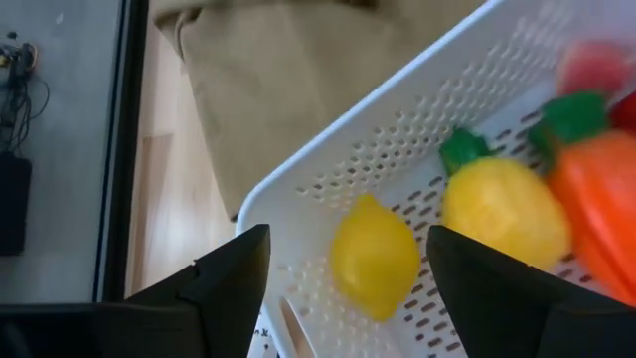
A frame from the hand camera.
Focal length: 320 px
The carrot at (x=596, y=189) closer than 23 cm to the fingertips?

Yes.

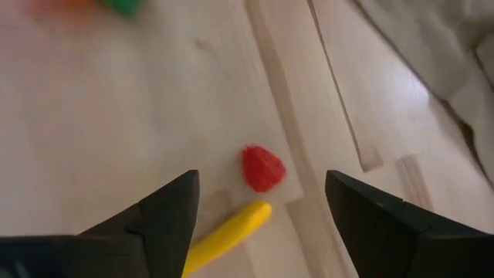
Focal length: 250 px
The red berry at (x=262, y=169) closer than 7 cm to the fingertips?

Yes.

